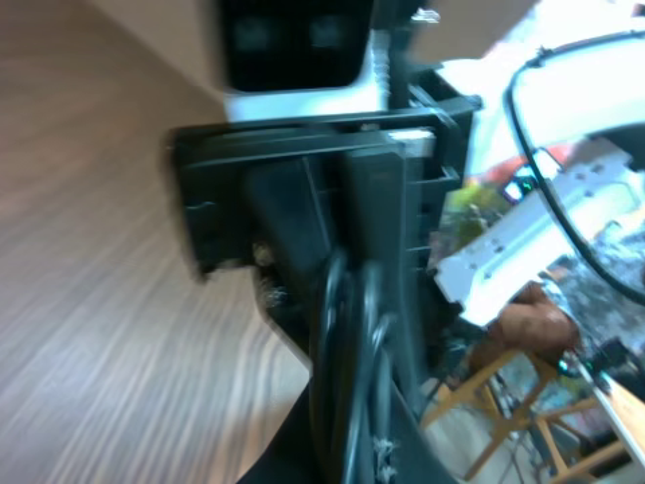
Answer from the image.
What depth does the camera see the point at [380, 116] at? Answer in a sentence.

Seen from the camera, the point at [380, 116] lies at a depth of 0.154 m.

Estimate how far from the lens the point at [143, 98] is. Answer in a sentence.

Looking through the camera, the point at [143, 98] is about 0.653 m away.

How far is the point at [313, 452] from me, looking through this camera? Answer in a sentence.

The distance between the lens and the point at [313, 452] is 0.063 m.

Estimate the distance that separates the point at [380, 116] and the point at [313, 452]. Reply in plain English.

Straight-line distance, the point at [380, 116] to the point at [313, 452]: 0.120 m.

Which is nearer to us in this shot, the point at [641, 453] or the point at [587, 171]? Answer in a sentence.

Measured from the camera, the closer of the point at [641, 453] and the point at [587, 171] is the point at [587, 171].

